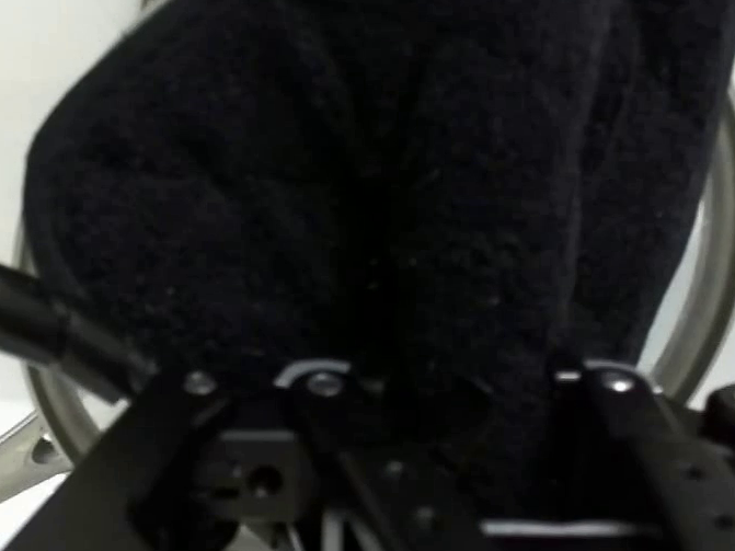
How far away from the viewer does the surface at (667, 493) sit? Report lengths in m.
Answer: 0.102 meters, roughly.
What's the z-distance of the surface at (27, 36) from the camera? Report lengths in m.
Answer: Somewhere near 0.286 meters.
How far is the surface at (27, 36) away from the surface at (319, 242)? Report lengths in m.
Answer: 0.202 meters or so.
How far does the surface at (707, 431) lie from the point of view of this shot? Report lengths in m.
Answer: Close to 0.127 meters.
